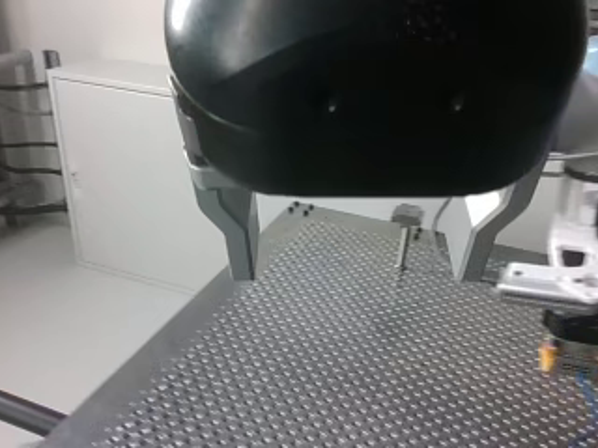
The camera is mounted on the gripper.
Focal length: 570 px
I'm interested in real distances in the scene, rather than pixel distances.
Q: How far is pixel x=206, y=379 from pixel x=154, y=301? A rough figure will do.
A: about 1.4 m
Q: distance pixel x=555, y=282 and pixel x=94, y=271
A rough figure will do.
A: about 1.9 m
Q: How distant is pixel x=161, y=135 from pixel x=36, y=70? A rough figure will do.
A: about 0.8 m
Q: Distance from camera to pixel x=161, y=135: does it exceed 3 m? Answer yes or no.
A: no
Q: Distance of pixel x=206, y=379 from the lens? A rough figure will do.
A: about 0.7 m
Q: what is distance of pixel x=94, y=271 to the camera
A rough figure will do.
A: about 2.1 m
